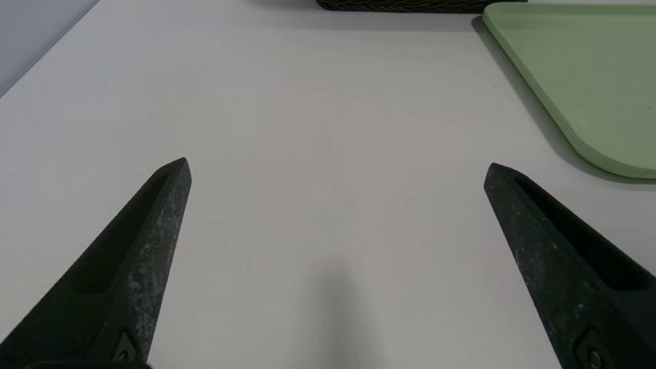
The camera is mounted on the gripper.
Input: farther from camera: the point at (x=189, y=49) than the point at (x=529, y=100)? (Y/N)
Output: Y
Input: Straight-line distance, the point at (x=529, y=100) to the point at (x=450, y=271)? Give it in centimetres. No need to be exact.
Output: 19 centimeters
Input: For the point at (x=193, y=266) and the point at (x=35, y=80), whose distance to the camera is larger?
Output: the point at (x=35, y=80)
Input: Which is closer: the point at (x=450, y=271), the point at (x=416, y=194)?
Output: the point at (x=450, y=271)
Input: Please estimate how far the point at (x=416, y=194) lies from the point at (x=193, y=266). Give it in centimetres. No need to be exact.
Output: 13 centimeters
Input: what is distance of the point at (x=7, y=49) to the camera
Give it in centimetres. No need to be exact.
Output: 32 centimeters
